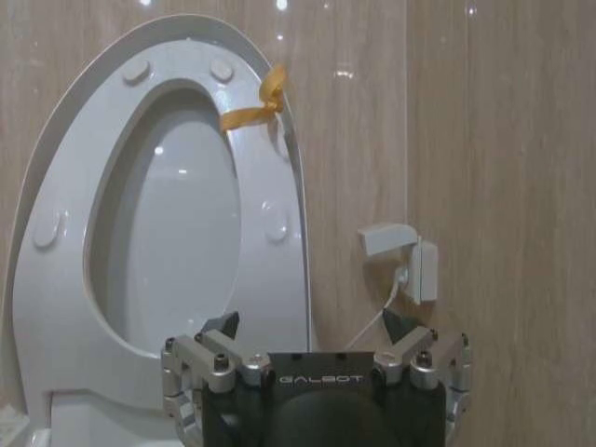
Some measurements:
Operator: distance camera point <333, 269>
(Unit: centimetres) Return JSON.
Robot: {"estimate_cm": 71.7}
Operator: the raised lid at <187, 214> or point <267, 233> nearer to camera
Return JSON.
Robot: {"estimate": "point <267, 233>"}
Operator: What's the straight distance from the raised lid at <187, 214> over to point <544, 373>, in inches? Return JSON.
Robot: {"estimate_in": 20.3}
